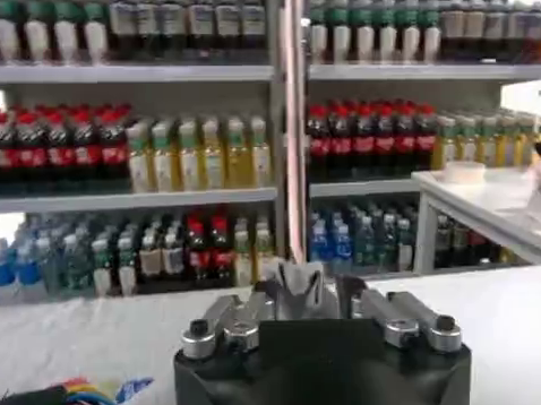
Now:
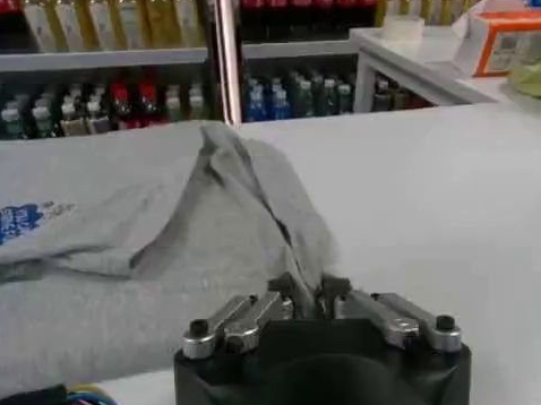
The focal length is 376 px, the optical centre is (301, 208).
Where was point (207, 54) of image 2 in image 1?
[276, 193]
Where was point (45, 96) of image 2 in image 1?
[130, 228]
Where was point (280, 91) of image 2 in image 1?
[341, 225]
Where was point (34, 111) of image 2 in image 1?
[119, 242]
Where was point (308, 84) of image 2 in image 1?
[369, 219]
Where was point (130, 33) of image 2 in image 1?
[212, 176]
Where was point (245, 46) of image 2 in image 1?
[311, 187]
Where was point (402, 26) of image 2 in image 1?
[463, 171]
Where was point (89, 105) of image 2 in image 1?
[167, 237]
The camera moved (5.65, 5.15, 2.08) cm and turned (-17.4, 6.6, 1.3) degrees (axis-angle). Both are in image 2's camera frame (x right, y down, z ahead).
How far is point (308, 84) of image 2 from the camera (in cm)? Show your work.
Same point in image 1: (369, 219)
Lens distortion: small
Corrected for the turn = (369, 219) rotated by (17.4, -6.6, -1.3) degrees = (325, 102)
Disparity in y = 102 - 84 = 18 px
Pixels from centre = 102 - 208 = -106 px
Depth = (focal length · move down - pixels from centre · move ahead) / disparity = (376 · 5.15 - (-106) · 2.08) / 18 = (1936.4 - (-220.48)) / 18 = 2156.88 / 18 = 119.8 cm
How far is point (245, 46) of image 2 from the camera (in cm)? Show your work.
Same point in image 1: (311, 187)
Lens distortion: small
Corrected for the turn = (311, 187) rotated by (17.4, -6.6, -1.3) degrees = (265, 67)
Disparity in y = 67 - 46 = 21 px
Pixels from centre = 67 - 208 = -141 px
Depth = (focal length · move down - pixels from centre · move ahead) / disparity = (376 · 5.15 - (-141) · 2.08) / 21 = (1936.4 - (-293.28)) / 21 = 2229.68 / 21 = 106.2 cm
